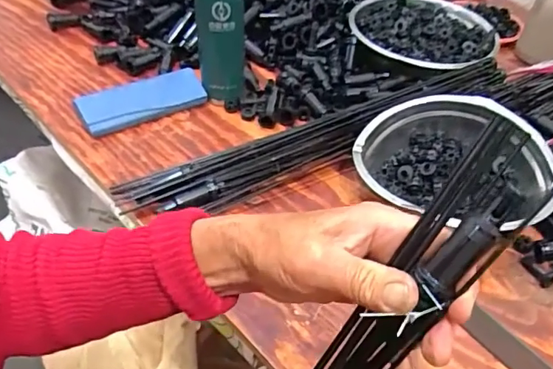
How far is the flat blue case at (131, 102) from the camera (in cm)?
66.0
